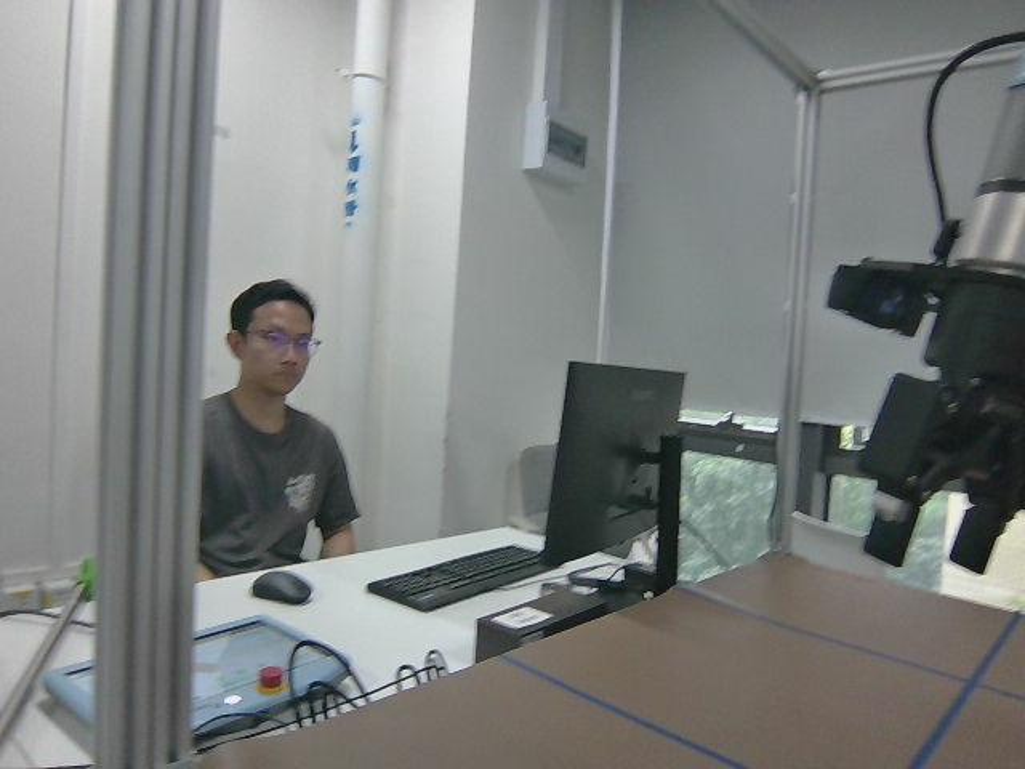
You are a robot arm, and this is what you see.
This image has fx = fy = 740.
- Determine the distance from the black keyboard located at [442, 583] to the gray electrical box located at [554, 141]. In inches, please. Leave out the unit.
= 77.3
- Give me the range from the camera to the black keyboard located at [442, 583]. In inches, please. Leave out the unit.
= 53.9
